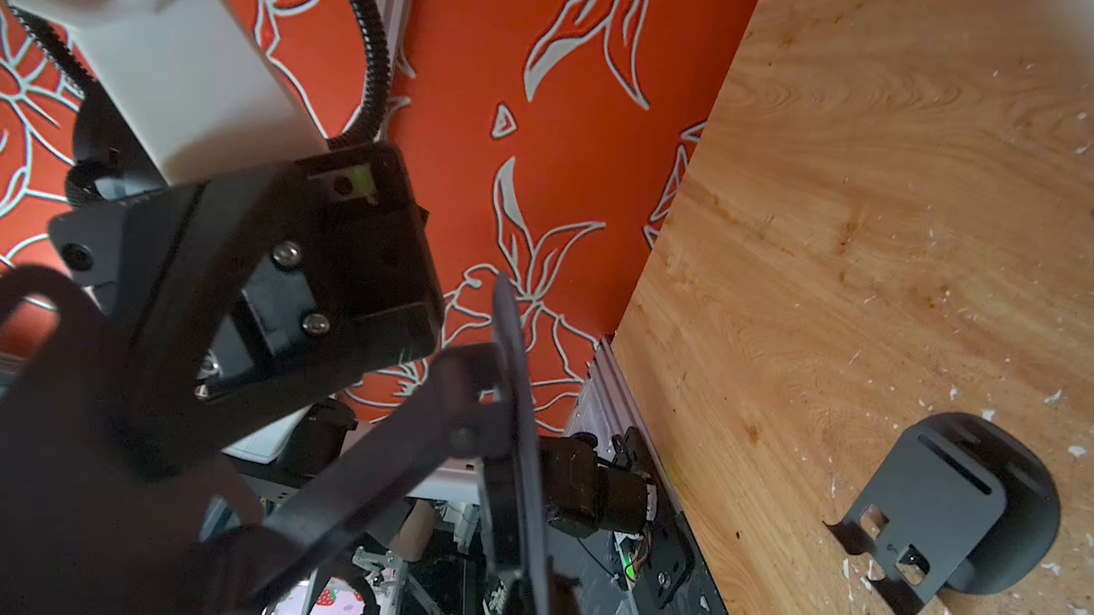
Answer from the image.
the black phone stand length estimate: 11.2 centimeters
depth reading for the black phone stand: 24.9 centimeters
